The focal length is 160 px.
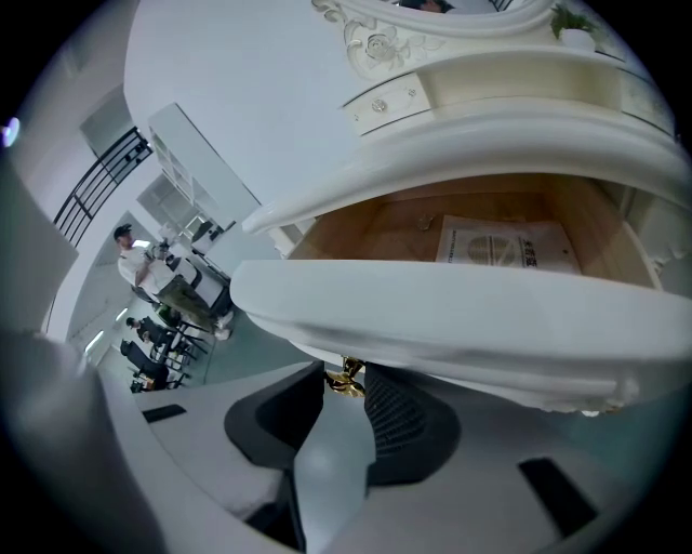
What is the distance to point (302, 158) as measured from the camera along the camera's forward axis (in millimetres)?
633

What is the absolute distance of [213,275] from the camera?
7.513 ft

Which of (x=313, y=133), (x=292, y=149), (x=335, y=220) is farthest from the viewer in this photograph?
(x=292, y=149)

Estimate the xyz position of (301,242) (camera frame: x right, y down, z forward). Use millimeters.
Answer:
(-59, -49, 208)

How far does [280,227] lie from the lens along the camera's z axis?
0.844ft

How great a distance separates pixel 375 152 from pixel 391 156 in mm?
13

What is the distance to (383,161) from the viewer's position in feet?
0.264

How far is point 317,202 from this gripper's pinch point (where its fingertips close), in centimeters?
11.5

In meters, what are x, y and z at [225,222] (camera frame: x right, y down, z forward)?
(-1.319, -0.631, 1.491)

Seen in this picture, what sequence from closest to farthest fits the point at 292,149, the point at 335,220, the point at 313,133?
1. the point at 335,220
2. the point at 313,133
3. the point at 292,149

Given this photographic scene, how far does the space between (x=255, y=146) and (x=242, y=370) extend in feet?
5.429

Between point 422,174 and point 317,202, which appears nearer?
point 422,174

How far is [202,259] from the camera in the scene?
2156 mm

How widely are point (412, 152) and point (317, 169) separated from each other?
0.746 meters

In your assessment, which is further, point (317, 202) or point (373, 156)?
point (317, 202)

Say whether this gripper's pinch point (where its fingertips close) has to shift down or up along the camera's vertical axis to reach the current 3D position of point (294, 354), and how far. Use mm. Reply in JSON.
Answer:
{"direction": "down", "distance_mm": 453}

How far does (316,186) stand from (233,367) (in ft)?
5.955

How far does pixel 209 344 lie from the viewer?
6.121ft

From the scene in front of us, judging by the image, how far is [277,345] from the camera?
3.774ft

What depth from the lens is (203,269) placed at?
6.954ft

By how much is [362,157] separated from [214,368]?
7.526ft

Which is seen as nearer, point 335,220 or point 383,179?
point 383,179

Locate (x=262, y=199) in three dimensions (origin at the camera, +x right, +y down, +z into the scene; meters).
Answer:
(-0.655, -0.630, 1.119)

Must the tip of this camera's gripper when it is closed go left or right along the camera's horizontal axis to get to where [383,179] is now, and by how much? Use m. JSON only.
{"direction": "right", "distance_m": 0.029}

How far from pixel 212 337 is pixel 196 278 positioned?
2.909ft

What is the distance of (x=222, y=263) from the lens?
104.7 cm

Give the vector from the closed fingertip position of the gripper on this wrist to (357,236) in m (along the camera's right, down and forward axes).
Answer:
(0.027, -0.128, 0.167)
